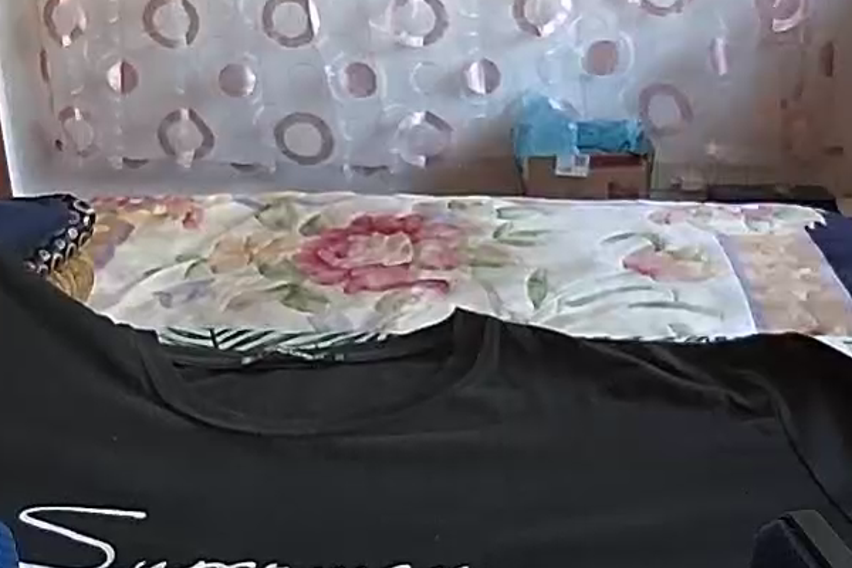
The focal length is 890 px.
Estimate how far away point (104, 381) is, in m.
0.419
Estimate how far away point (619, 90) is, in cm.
204.8
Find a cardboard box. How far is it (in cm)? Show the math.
Location: (614, 175)
Opposite edges: (521, 176), (651, 176)
Apparent size = 651 − 521 = 130 px
Physical size ≈ 28.9 cm
Depth = focal length × physical size / apparent size = 890 × 28.9 / 130 = 197.9 cm
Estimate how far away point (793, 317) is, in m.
1.051
